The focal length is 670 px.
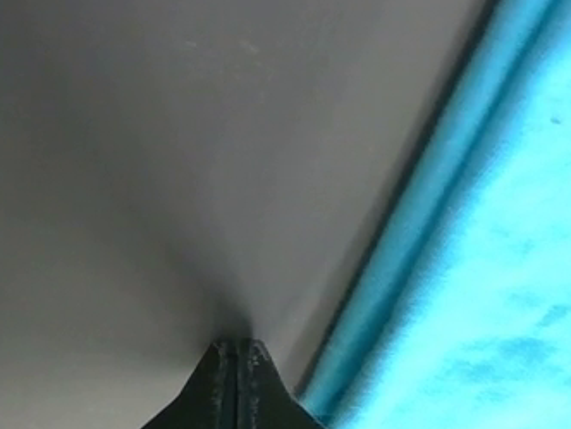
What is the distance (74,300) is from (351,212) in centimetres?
5.7

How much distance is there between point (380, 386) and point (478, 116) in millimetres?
64

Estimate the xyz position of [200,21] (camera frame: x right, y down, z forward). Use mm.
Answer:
(-13, -29, 103)

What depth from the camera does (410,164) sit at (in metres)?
0.14

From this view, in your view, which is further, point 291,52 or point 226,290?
point 226,290

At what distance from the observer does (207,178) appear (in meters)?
0.12

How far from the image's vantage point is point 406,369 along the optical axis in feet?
0.50

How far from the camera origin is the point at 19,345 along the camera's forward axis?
0.416 ft

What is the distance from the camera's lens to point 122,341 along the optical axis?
0.445 feet

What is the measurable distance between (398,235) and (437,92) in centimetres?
2.9

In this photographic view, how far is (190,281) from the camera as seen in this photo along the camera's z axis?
0.13 meters

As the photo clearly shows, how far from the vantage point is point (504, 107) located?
4.93 inches

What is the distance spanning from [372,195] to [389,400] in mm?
51

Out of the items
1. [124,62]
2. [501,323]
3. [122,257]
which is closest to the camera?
[124,62]

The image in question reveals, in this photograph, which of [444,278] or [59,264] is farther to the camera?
[444,278]

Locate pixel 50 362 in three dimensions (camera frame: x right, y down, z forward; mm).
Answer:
(-48, 30, 132)

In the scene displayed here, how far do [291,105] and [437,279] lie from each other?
4.9 centimetres

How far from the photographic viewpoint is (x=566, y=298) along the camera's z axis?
0.16 meters

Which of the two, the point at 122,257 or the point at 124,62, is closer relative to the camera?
the point at 124,62

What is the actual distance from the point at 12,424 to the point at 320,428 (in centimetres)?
8.0

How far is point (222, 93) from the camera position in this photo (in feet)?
0.36

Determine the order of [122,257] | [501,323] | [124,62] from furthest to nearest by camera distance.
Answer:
[501,323] > [122,257] > [124,62]

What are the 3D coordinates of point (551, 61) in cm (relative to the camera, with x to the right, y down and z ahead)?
(4.5, -2.6, 12.1)
